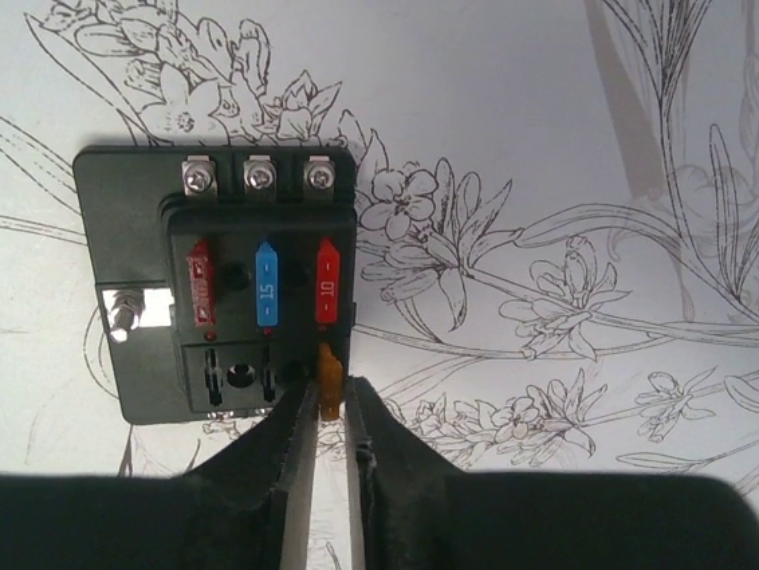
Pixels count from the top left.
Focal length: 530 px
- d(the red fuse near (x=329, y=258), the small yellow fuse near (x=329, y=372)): 3.2 centimetres
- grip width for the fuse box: 6.9 centimetres
